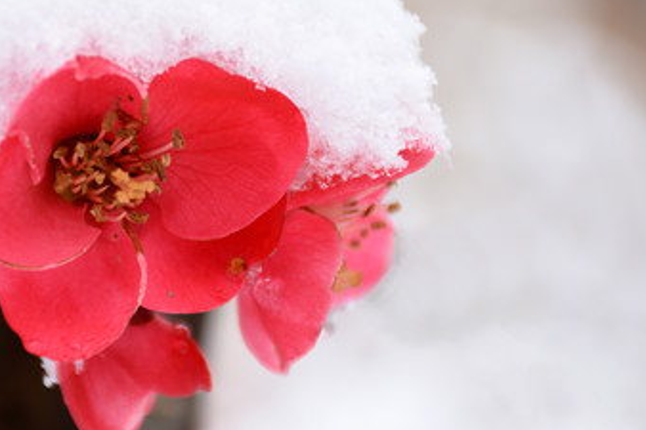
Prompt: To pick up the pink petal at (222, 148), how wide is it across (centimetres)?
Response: 1.9cm.

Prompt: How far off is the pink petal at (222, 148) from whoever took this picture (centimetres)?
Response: 11.3cm.

